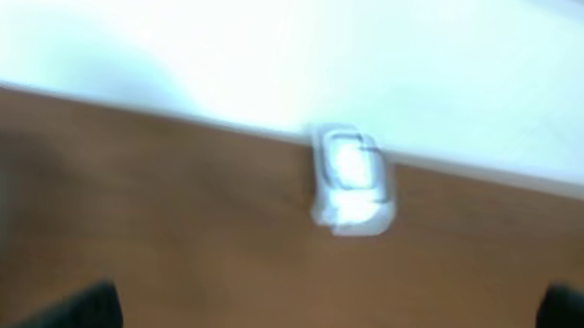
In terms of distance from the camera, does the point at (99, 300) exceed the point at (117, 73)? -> nope
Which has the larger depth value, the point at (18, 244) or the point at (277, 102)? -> the point at (277, 102)
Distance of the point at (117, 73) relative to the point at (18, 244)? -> approximately 23.9 cm
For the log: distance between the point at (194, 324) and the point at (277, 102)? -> approximately 31.6 cm
